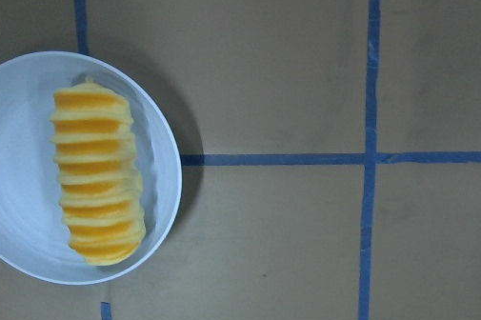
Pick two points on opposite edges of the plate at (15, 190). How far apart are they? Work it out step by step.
Real size: about 19.9 cm
Edges: (76, 53), (76, 284)
Apparent size = 284 - 53 = 231 px
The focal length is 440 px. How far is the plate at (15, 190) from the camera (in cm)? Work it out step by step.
Depth = focal length * real size / apparent size = 440 * 19.9 / 231 = 37.9 cm
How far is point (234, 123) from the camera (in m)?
0.387
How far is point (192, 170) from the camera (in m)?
0.398
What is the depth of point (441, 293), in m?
0.414
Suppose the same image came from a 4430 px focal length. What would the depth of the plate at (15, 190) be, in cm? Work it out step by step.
Depth = focal length * real size / apparent size = 4430 * 19.9 / 231 = 381.6 cm
